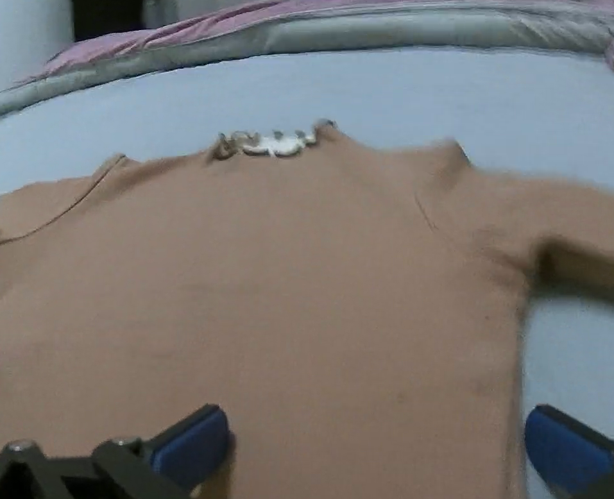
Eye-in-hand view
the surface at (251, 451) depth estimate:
14.1 cm
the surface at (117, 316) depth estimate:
21.8 cm
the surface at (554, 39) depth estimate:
76.5 cm
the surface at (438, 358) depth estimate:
16.0 cm
